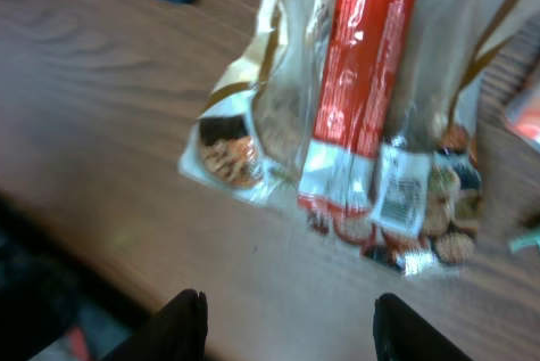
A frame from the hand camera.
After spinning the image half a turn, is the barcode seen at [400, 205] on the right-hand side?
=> no
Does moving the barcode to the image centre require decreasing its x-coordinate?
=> yes
